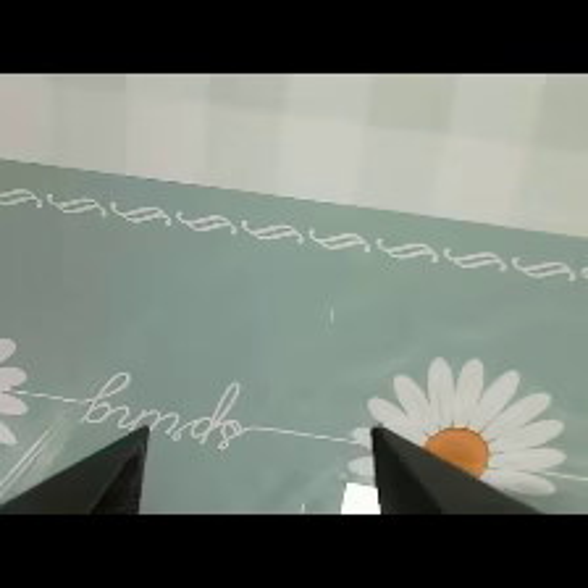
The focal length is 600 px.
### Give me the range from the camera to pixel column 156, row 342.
34.4 centimetres

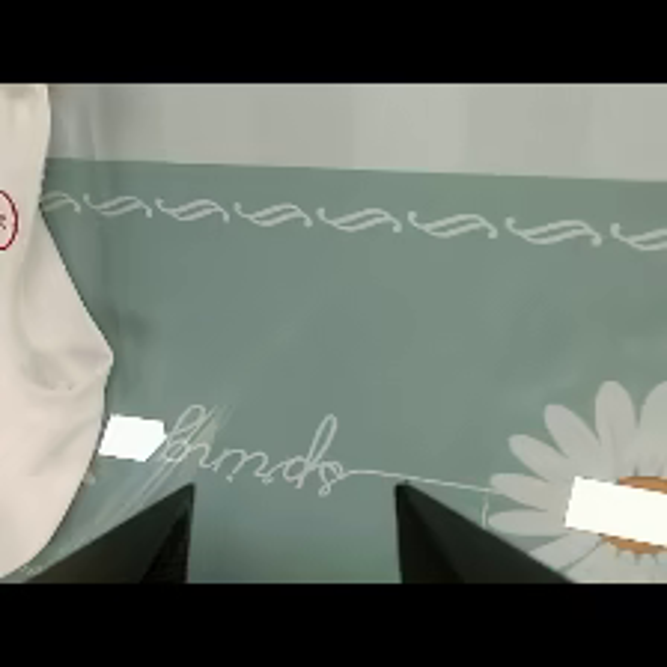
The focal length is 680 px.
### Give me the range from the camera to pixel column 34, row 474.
38.1 centimetres

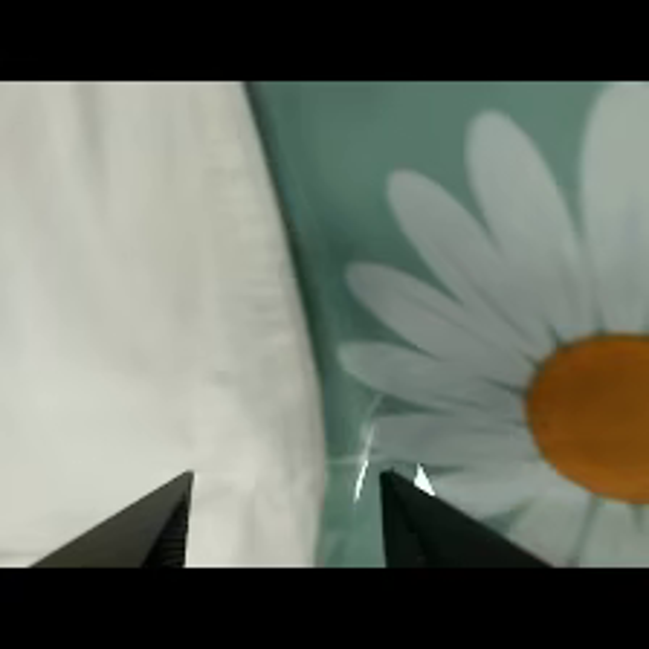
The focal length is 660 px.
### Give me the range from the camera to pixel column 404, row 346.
14.2 centimetres

